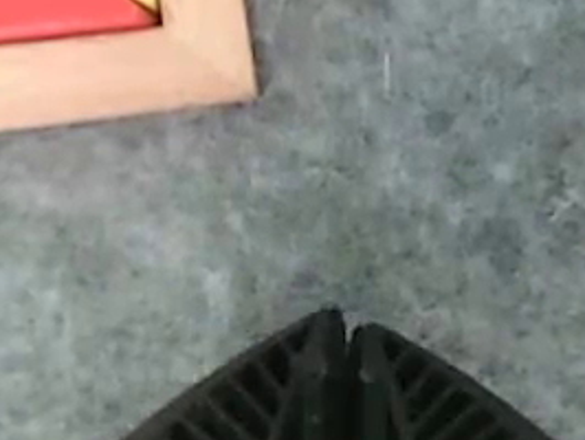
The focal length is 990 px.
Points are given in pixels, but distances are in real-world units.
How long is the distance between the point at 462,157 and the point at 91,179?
4.9 centimetres

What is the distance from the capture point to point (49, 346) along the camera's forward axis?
134 mm

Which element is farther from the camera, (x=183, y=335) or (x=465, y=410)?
(x=183, y=335)

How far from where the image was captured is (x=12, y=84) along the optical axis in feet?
0.402

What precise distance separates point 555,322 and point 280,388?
4.3cm

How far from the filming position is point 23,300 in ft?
0.437

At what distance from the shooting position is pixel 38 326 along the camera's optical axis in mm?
134

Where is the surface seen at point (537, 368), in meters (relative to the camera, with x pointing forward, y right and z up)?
(0.135, 0.034, -0.021)

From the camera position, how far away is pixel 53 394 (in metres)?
0.134

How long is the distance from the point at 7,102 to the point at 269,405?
4.7 cm

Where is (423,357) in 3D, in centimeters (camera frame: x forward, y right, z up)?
(11.8, 1.6, -1.6)

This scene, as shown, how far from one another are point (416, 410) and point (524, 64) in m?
0.049

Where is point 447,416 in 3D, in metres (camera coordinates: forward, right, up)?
(0.111, 0.017, -0.022)

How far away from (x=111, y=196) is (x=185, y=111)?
0.015 m

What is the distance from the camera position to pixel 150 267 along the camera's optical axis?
13.3 centimetres

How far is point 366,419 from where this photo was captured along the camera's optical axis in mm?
115

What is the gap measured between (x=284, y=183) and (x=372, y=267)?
0.016m

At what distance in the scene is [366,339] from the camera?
12.6 cm

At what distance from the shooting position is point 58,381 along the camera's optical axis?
134 millimetres

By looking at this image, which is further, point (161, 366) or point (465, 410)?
point (161, 366)
